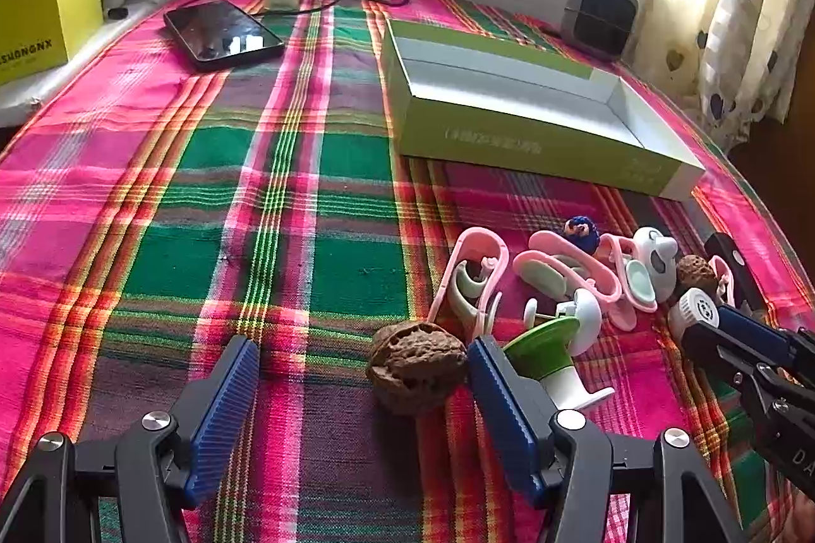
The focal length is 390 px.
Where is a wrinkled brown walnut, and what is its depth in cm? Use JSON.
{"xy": [416, 375], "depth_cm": 10.6}
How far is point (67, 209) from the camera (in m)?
0.154
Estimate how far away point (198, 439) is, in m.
0.068
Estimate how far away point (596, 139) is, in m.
0.193
